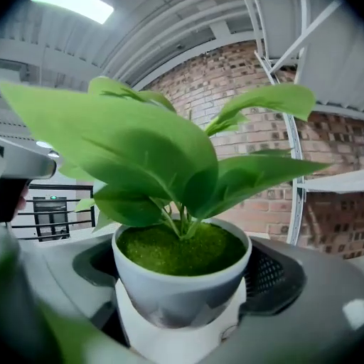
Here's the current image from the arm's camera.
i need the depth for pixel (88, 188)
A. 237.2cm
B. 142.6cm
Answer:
B.
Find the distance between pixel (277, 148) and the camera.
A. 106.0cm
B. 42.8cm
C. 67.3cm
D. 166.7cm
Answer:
B.
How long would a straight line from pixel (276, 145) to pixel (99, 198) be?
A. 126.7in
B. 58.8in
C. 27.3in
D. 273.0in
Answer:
C.
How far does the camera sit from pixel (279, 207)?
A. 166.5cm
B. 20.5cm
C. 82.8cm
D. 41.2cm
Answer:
D.
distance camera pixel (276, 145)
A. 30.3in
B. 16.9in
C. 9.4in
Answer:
B.
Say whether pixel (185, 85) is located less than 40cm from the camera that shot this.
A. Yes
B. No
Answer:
B.
